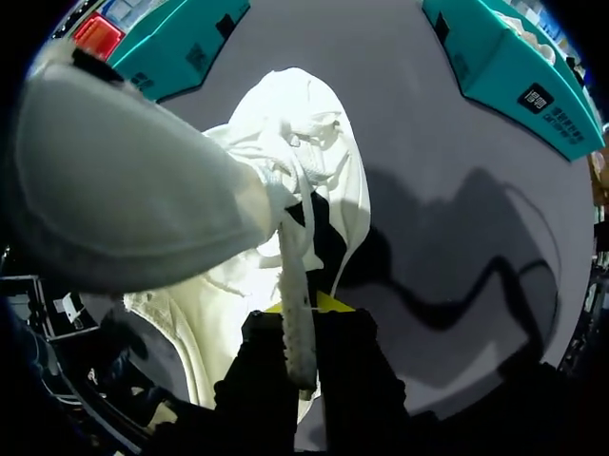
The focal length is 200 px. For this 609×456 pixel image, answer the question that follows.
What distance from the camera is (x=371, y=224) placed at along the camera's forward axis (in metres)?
0.190

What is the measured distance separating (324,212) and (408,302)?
0.421ft

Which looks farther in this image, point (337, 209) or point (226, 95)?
point (226, 95)

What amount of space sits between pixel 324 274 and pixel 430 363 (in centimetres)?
18.3

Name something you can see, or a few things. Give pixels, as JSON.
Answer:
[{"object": "tongue", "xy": [297, 328]}]

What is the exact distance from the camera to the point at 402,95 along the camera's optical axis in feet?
0.630

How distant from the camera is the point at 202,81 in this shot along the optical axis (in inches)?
9.73

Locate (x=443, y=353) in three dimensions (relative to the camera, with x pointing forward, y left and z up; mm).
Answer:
(161, -163, -164)

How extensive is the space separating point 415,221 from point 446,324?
128mm

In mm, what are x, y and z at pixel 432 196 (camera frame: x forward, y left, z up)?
(181, -128, 23)

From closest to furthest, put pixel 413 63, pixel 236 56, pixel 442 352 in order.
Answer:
pixel 442 352 < pixel 413 63 < pixel 236 56

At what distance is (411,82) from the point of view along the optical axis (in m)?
0.191

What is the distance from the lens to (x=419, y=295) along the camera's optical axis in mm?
176

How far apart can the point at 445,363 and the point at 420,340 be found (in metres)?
0.066

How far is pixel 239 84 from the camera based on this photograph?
0.761 feet

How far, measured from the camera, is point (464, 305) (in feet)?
0.537

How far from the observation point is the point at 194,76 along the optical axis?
0.225m

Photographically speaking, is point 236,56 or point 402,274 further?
point 236,56
